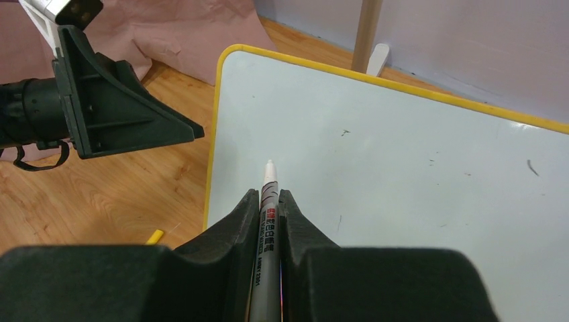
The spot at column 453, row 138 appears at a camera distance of 8.6 inches.
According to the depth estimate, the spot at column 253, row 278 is 3.9 inches from the camera.
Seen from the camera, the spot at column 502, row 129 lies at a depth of 8.0 inches.
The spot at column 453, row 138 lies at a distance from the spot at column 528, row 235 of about 3.6 inches.
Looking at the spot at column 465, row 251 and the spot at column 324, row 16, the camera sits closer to the spot at column 465, row 251.
